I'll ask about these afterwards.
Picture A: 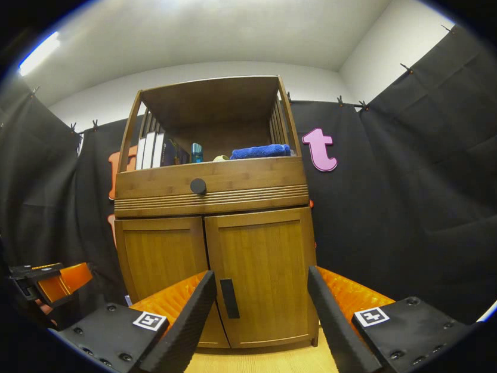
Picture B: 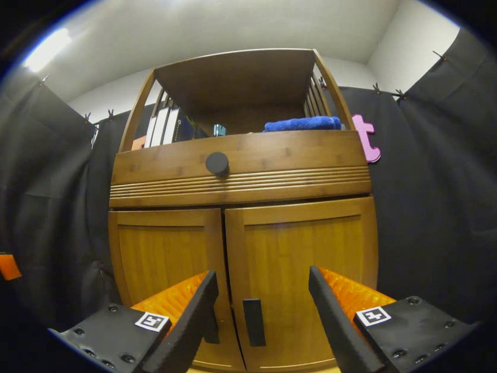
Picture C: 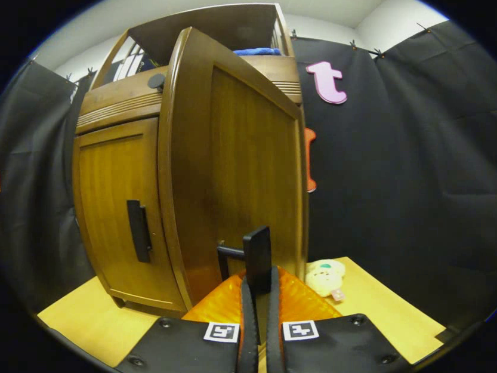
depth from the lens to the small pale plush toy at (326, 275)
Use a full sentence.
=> The distance between the camera and the small pale plush toy at (326, 275) comes out to 0.538 m.
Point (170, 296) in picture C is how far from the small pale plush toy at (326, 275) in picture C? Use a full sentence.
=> The small pale plush toy at (326, 275) in picture C and point (170, 296) in picture C are 0.486 m apart.
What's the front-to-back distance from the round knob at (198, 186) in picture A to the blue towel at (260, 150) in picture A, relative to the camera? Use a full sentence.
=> Along the optical axis, the blue towel at (260, 150) in picture A is offset behind the round knob at (198, 186) in picture A by 0.121 m.
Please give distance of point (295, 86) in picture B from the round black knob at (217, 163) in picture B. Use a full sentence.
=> As the crow flies, point (295, 86) in picture B to the round black knob at (217, 163) in picture B is 0.619 m.
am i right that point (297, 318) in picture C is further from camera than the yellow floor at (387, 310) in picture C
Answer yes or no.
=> no
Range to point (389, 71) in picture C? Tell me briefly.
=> The depth of point (389, 71) in picture C is 0.667 m.
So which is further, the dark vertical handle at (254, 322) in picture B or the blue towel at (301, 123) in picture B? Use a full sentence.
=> From the camera's viewpoint, the farther of the dark vertical handle at (254, 322) in picture B and the blue towel at (301, 123) in picture B is the blue towel.
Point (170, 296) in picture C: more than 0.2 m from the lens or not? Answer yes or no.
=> yes
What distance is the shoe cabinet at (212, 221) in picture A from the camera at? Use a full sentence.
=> The camera sees the shoe cabinet at (212, 221) in picture A at a depth of 0.481 m.
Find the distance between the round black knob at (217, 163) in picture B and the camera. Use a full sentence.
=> From the look of it, the round black knob at (217, 163) in picture B is 0.325 m from the camera.
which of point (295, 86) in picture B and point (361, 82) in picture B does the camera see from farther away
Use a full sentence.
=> Seen from the camera, of point (295, 86) in picture B and point (361, 82) in picture B the further one is point (361, 82) in picture B.
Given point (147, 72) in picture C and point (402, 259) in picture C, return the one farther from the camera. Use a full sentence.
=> Measured from the camera, the farther of point (147, 72) in picture C and point (402, 259) in picture C is point (402, 259) in picture C.
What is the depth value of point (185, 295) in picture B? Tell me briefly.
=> The depth of point (185, 295) in picture B is 0.105 m.
